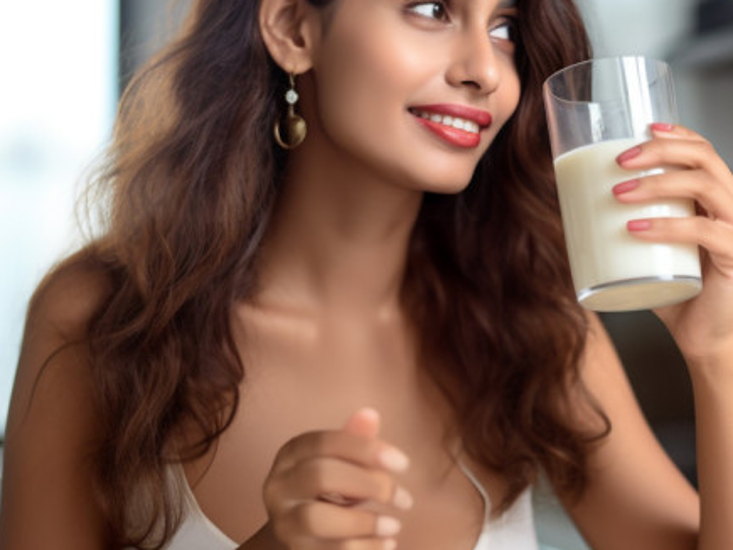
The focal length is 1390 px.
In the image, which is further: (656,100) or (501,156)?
(501,156)

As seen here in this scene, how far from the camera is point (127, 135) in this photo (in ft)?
5.09

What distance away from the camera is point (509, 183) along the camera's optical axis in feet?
4.89

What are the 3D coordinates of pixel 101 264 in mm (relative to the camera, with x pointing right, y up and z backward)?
(-263, 11, -1414)

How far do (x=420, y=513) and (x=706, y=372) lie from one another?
380 mm

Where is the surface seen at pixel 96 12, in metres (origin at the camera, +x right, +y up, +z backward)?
(-0.84, 0.82, -4.38)

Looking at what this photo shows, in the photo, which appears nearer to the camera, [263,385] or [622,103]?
[622,103]

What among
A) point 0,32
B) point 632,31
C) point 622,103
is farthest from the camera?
point 0,32

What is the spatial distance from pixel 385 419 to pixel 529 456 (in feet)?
0.52

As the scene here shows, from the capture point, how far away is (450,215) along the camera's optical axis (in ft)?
4.98

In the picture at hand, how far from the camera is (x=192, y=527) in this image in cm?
130

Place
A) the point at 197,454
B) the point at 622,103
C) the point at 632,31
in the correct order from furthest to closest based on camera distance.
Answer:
the point at 632,31
the point at 197,454
the point at 622,103

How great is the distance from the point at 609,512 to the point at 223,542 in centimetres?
39

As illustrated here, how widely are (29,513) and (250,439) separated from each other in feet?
0.75

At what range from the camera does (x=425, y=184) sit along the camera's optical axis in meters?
1.24

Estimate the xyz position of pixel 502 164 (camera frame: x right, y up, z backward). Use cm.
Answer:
(15, 12, -149)

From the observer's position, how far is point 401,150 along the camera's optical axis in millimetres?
1235

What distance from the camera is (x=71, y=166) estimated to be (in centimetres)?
439

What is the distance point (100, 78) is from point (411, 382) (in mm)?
3097

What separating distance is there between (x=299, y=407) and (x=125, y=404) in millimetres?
207

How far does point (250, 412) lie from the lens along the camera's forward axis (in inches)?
55.0

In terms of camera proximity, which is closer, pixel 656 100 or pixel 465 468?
pixel 656 100

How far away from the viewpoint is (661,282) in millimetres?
1020
